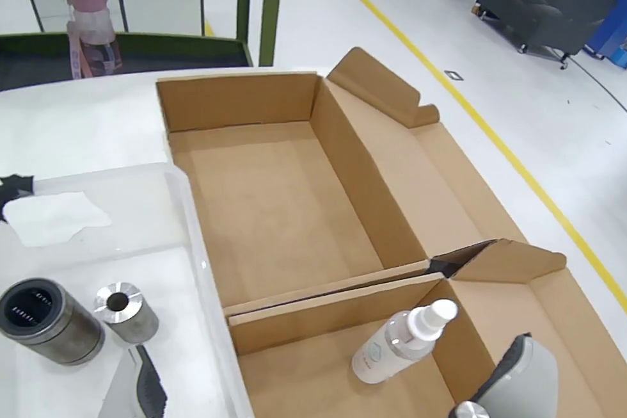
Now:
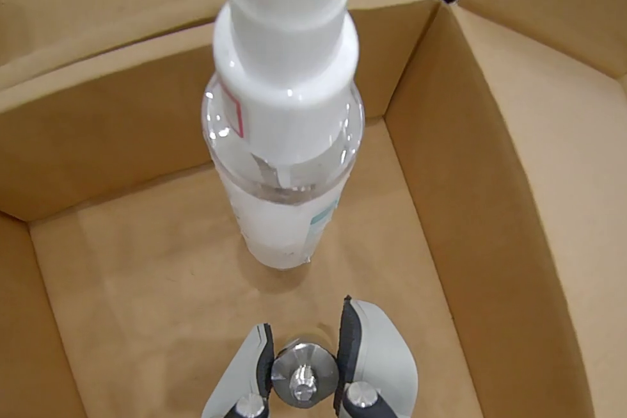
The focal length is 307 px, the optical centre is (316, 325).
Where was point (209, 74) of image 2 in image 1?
[357, 302]
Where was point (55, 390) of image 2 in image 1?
out of view
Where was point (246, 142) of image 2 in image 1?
[406, 345]
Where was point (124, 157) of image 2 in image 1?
[304, 327]
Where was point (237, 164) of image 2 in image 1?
[398, 348]
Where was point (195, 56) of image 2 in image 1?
[356, 297]
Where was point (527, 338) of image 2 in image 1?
hidden
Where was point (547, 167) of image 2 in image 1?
[494, 341]
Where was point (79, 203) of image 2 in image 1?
[268, 346]
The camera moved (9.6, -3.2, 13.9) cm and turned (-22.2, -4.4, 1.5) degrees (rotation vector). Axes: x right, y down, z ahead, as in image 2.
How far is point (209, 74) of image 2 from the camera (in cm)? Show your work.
Same point in image 1: (357, 302)
Lens distortion: too large to triangulate
Estimated depth ~ 11.2 cm
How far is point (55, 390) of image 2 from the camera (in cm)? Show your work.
Same point in image 1: out of view, so can't triangulate
Estimated depth ~ 14.1 cm
